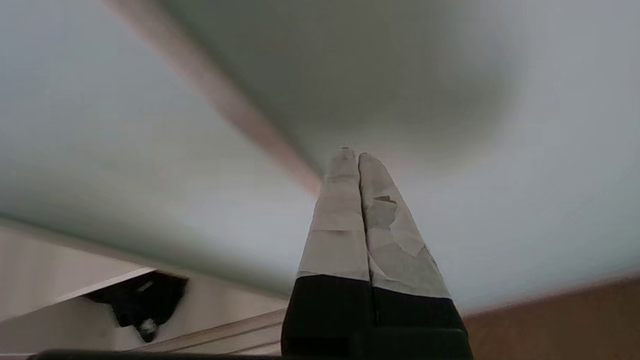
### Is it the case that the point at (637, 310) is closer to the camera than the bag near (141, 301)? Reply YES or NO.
YES

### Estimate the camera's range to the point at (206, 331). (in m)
0.893 m

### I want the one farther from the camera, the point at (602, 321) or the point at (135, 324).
the point at (135, 324)

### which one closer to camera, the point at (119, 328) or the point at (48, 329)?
the point at (48, 329)

